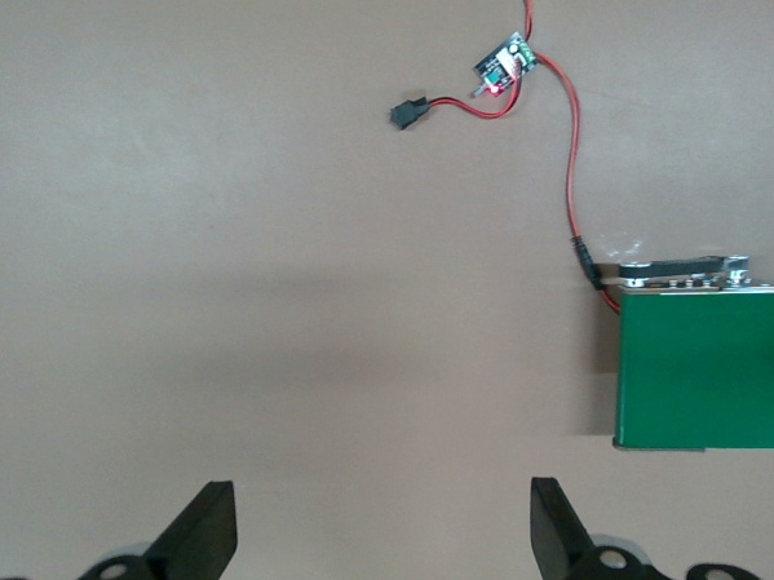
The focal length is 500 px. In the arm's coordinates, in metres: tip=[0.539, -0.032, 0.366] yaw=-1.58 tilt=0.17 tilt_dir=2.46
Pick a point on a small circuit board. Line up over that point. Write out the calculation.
Small circuit board: at (512, 56)
Where the gripper would land: (446, 281)
Offset right in the picture ~ 0.064 m
Offset up in the picture ~ 0.215 m
Picture right, in the arm's axes = (cos(yaw), sin(yaw)) = (cos(-1.58), sin(-1.58)) = (-0.009, -1.000)
Picture up, in the arm's axes = (-sin(yaw), cos(yaw)) = (1.000, -0.009)
Move = offset right * picture right + offset up * picture up = 0.064 * (-0.009, -1.000) + 0.215 * (1.000, -0.009) = (0.214, -0.066) m
Goal = tip + move = (0.539, -0.032) + (0.214, -0.066) = (0.753, -0.098) m
Length of the move = sqrt(0.214**2 + (-0.066)**2) = 0.224 m
Lined up before the move (within 0.02 m)? 0.224 >= 0.02, so no
